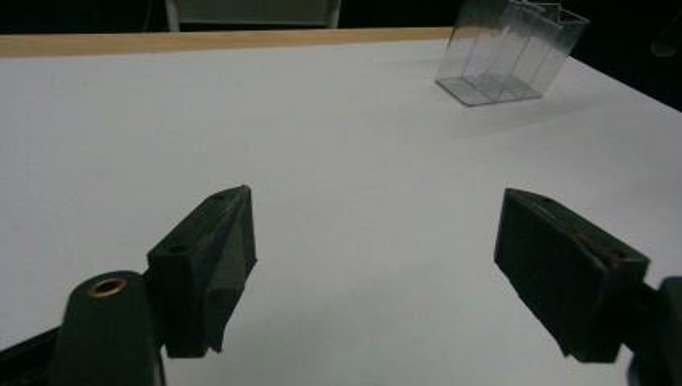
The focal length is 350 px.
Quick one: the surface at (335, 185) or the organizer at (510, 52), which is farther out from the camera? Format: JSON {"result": "organizer at (510, 52)"}
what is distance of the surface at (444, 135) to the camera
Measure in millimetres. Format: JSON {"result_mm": 314}
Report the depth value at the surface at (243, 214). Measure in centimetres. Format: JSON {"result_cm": 8.7}
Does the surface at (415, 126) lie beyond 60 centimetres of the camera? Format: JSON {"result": false}
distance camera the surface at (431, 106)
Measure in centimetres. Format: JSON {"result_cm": 34.8}
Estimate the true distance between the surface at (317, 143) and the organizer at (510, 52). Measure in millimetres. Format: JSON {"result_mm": 210}
